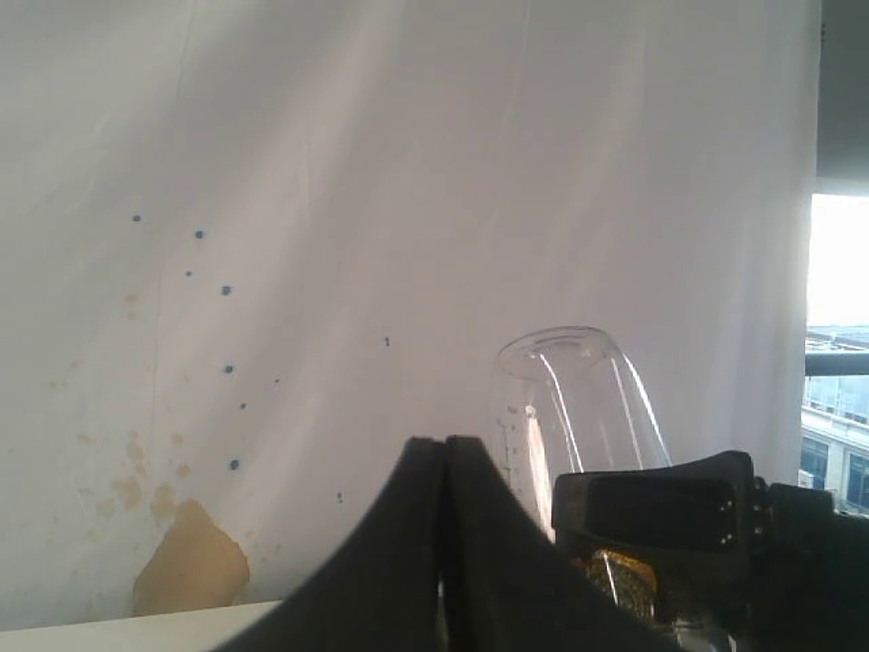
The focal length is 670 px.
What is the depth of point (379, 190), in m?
0.74
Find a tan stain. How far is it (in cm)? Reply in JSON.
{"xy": [197, 569], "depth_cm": 74.0}
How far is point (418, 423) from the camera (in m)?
0.78
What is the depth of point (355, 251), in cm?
74.5
